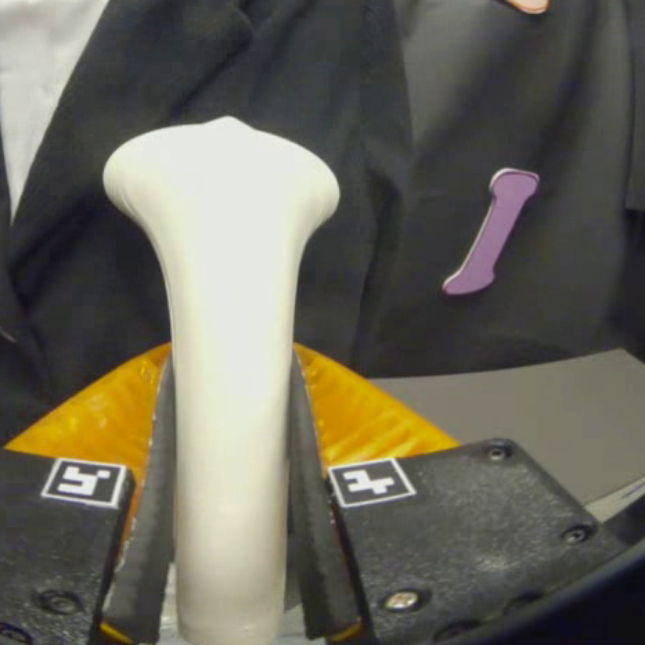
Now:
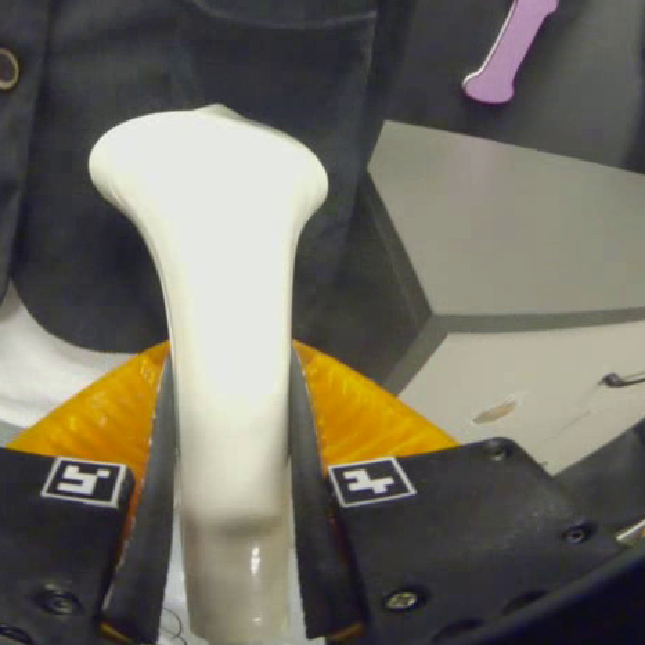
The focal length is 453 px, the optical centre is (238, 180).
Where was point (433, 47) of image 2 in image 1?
[416, 261]
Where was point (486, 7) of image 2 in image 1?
[466, 213]
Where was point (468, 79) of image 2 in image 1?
[448, 281]
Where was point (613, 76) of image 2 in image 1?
[595, 240]
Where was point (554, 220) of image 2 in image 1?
hidden
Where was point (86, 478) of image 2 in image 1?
on the gripper
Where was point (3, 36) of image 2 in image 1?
hidden
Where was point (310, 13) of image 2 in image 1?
hidden
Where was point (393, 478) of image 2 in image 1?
on the gripper
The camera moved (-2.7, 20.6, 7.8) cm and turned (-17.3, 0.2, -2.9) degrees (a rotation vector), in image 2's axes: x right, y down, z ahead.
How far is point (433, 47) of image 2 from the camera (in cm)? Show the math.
Match in image 1: (416, 261)
Lens distortion: too large to triangulate
Depth ≈ 67.8 cm
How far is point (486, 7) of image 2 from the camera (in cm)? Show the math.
Match in image 1: (466, 213)
Lens distortion: too large to triangulate
Depth ≈ 64.2 cm
